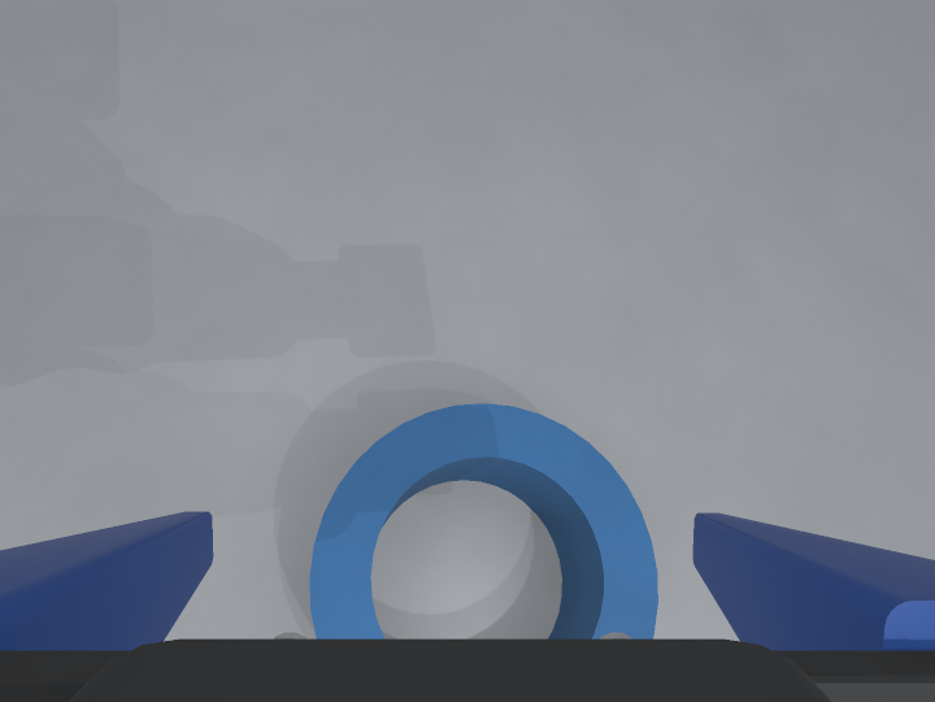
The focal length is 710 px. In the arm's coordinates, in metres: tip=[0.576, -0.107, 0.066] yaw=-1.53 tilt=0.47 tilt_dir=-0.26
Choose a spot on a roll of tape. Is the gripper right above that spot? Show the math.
Roll of tape: pixel (514, 464)
Where the gripper would land: (402, 569)
Error right in the image ≈ 0.035 m
Error up in the image ≈ 0.034 m
Image right, in the arm's axes = (cos(yaw), sin(yaw)) = (cos(-1.53), sin(-1.53)) = (0.041, -0.999)
Image up, in the arm's axes = (-sin(yaw), cos(yaw)) = (0.999, 0.041)
Move = error right · image right + error up · image up = 0.035 · (0.041, -0.999) + 0.034 · (0.999, 0.041) = (0.035, -0.034) m
Target = tip + move = (0.576, -0.107) + (0.035, -0.034) = (0.611, -0.141) m
Distance to move = √(0.035² + (-0.034)²) = 0.049 m
Lined up (within 0.02 m)? 0.049 ≥ 0.02, so no
